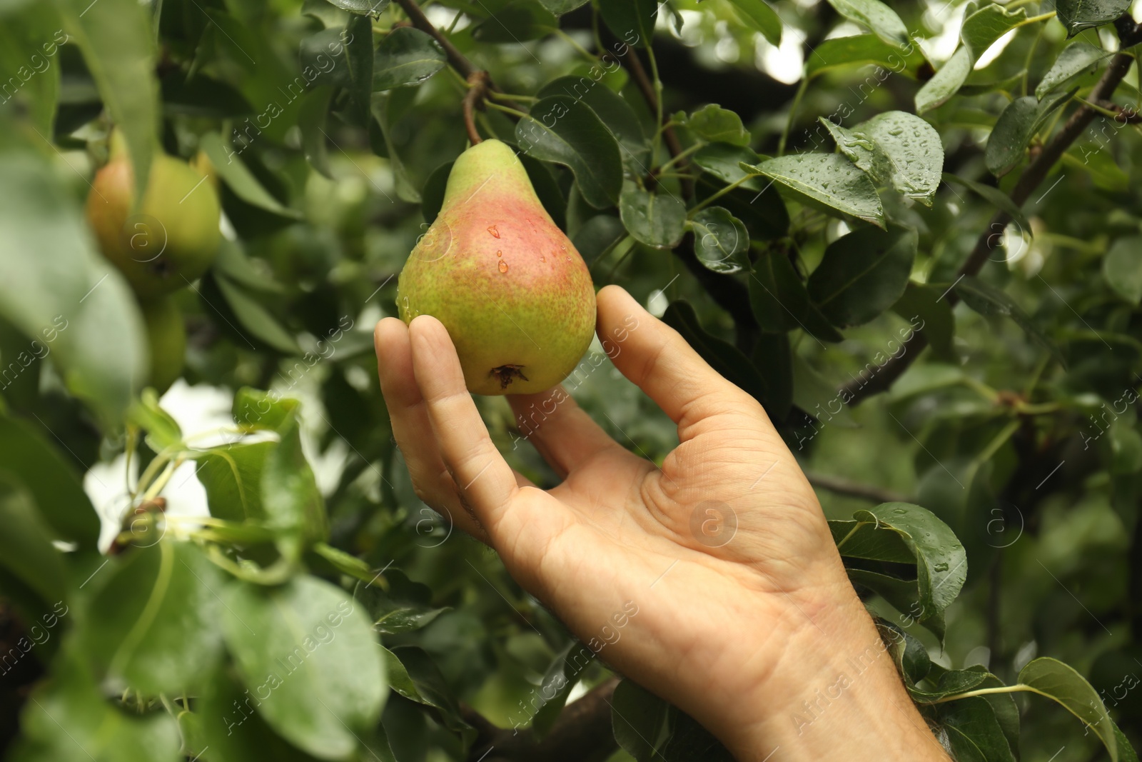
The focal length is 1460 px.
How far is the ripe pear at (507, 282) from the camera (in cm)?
46.9
